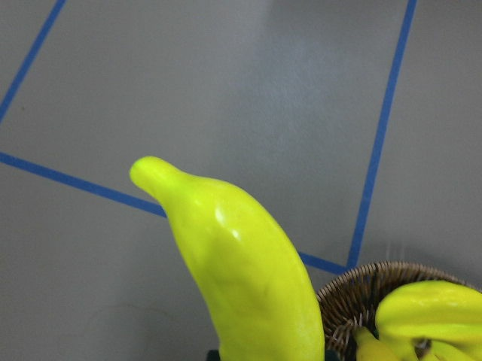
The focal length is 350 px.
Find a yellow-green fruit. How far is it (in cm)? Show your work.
Position in the image: (248, 271)
Edges: (193, 278), (284, 233)
Apparent span = sqrt((284 - 193)^2 + (278 - 233)^2) = 102 px
Actual span: about 3.5 cm
Distance = focal length * actual span / apparent span = 350 * 3.5 / 102 = 12.0 cm
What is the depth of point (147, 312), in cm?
34.9
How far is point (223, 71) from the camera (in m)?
0.42
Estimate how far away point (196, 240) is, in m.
0.12
